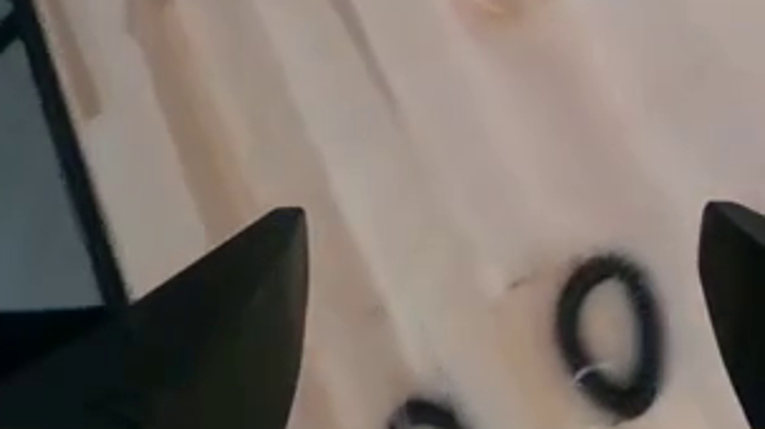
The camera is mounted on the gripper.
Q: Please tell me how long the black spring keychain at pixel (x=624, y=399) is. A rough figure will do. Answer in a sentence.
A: It's about 58 millimetres long.
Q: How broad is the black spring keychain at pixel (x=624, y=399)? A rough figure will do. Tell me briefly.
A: Roughly 39 millimetres.
